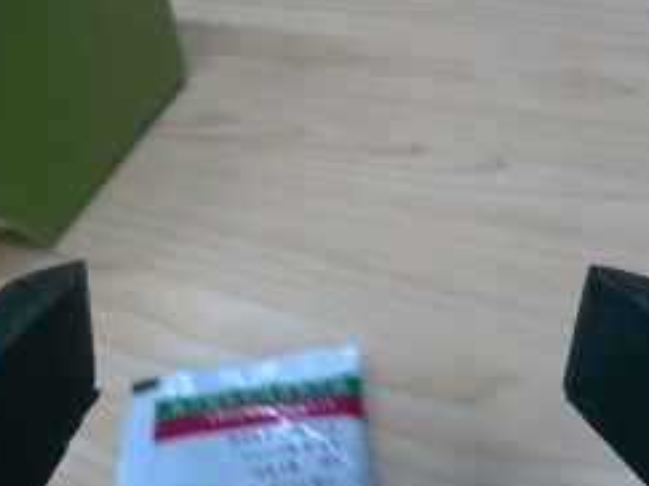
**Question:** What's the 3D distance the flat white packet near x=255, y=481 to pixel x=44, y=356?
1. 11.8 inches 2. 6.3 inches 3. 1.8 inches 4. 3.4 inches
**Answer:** 4

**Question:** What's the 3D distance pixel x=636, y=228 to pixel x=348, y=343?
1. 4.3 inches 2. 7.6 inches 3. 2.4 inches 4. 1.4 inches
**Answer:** 1

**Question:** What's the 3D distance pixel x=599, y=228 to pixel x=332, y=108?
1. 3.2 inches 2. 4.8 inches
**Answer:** 2

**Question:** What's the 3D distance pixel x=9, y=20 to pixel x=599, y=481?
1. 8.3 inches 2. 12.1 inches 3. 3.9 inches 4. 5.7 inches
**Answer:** 1

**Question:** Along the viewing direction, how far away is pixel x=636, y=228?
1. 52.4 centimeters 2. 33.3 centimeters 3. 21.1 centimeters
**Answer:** 3

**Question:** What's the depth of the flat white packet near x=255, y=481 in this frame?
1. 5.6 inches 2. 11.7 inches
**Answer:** 1

